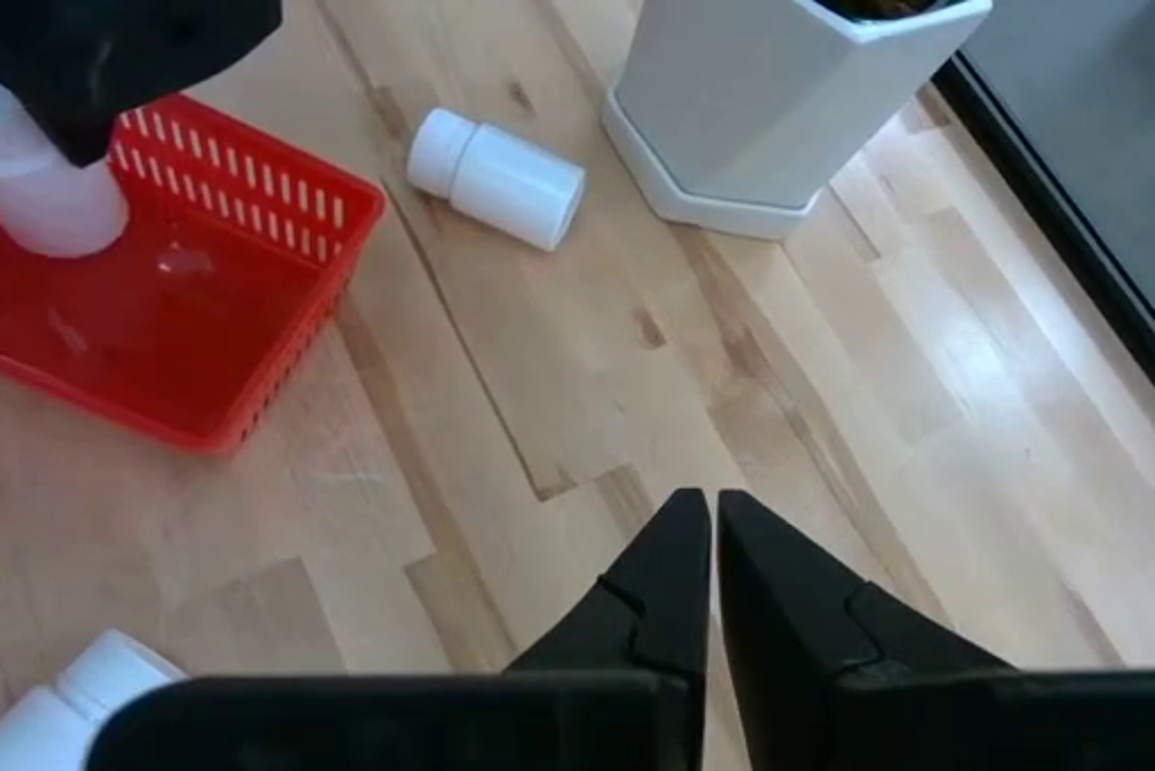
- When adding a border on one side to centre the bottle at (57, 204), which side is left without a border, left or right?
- Right
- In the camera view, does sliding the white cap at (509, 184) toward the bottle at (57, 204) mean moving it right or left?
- Left
